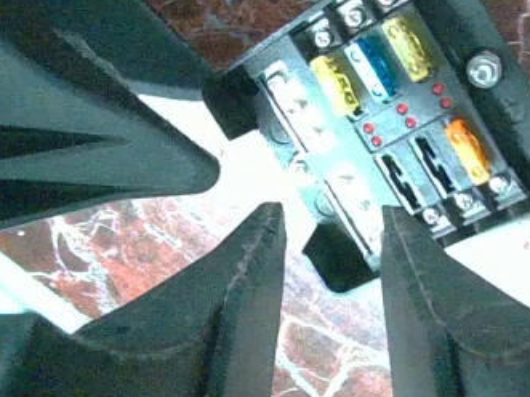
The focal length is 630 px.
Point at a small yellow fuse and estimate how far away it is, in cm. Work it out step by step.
Position in the image: (337, 85)
Edges: (320, 56), (354, 115)
Apparent span = sqrt((354 - 320)**2 + (115 - 56)**2) = 68 px
Real span ~ 2.0 cm
Depth = focal length * real span / apparent span = 630 * 2.0 / 68 = 18.5 cm
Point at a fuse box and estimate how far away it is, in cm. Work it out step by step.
Position in the image: (389, 95)
Edges: (316, 6), (460, 239)
Apparent span = sqrt((460 - 316)**2 + (239 - 6)**2) = 274 px
Real span ~ 8.4 cm
Depth = focal length * real span / apparent span = 630 * 8.4 / 274 = 19.3 cm
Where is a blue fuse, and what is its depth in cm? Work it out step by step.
Position in the image: (369, 55)
Edges: (360, 39), (389, 98)
Apparent span = sqrt((389 - 360)**2 + (98 - 39)**2) = 66 px
Real span ~ 1.9 cm
Depth = focal length * real span / apparent span = 630 * 1.9 / 66 = 18.1 cm
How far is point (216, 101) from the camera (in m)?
0.204
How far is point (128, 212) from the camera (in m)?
0.265
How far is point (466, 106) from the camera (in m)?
0.185
